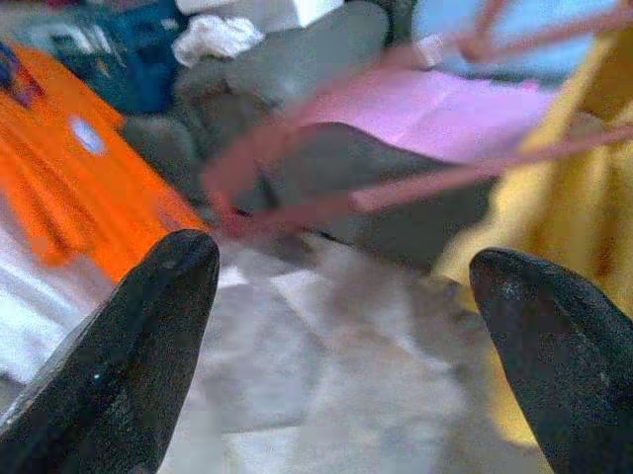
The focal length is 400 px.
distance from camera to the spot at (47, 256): 68.7 centimeters
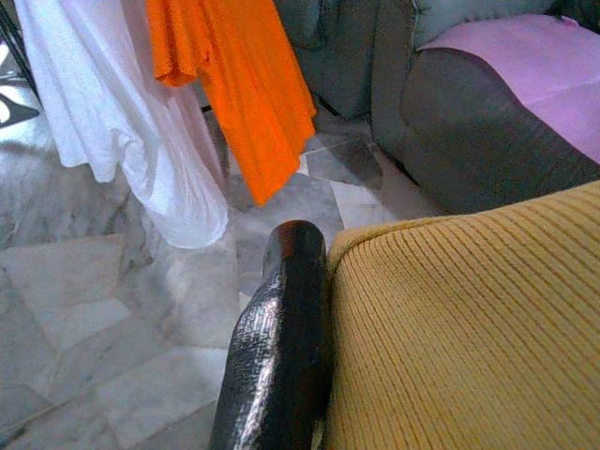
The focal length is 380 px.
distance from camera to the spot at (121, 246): 100.9 centimeters
